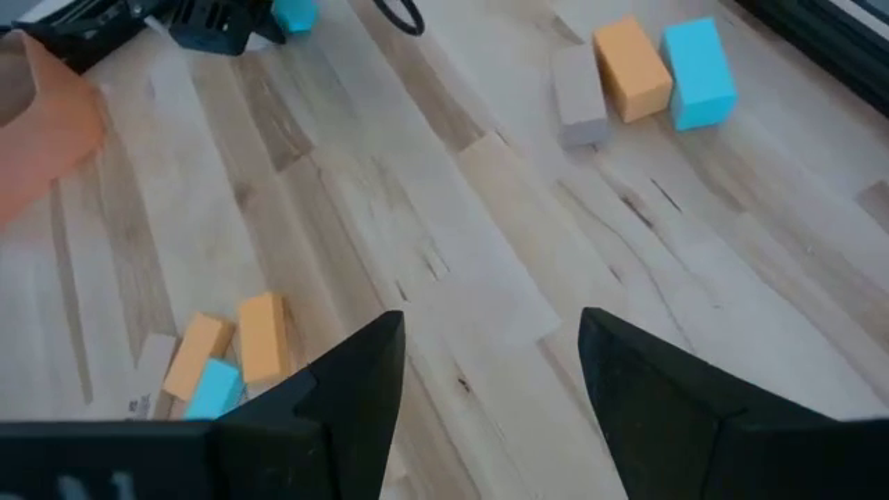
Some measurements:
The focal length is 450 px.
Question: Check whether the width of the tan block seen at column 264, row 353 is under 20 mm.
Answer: no

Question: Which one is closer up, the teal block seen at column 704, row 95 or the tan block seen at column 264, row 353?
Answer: the teal block

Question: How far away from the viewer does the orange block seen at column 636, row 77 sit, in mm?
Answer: 286 mm

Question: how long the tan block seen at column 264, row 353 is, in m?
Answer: 0.062 m

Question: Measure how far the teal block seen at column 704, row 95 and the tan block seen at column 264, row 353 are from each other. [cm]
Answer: 33.5 cm

